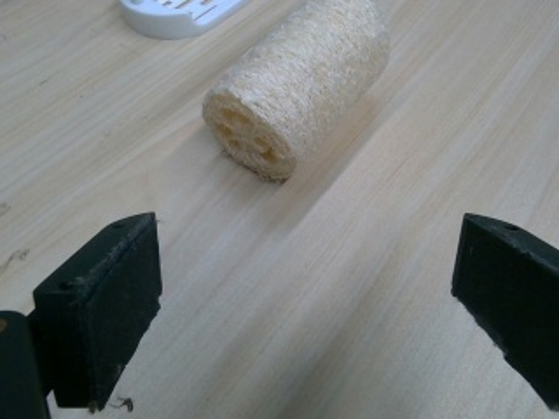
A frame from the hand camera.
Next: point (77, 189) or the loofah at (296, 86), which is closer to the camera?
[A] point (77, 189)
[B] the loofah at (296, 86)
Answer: B
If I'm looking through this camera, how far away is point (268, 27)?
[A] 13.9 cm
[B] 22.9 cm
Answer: B
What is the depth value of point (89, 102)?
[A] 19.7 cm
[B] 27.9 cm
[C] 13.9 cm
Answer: A
